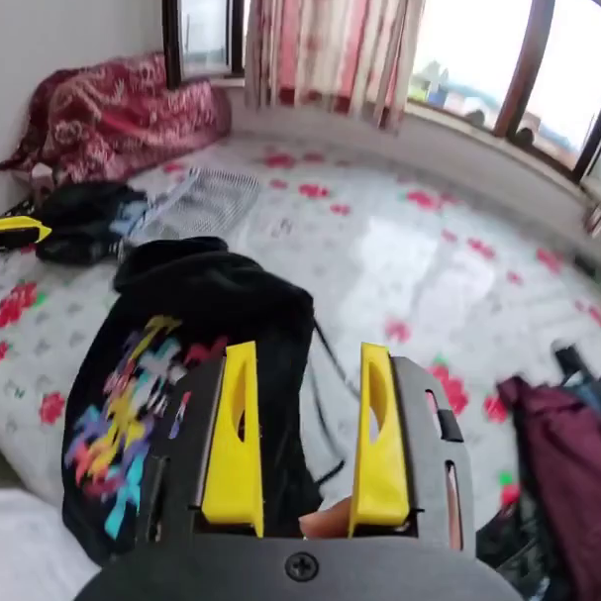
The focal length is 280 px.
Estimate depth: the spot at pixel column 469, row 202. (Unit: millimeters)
1441 millimeters.
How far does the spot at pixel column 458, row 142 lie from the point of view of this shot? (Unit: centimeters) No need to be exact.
141 centimeters.
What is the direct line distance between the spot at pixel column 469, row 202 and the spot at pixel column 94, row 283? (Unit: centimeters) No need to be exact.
184 centimeters.
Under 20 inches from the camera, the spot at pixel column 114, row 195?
No.
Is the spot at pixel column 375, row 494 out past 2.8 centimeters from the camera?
Yes.
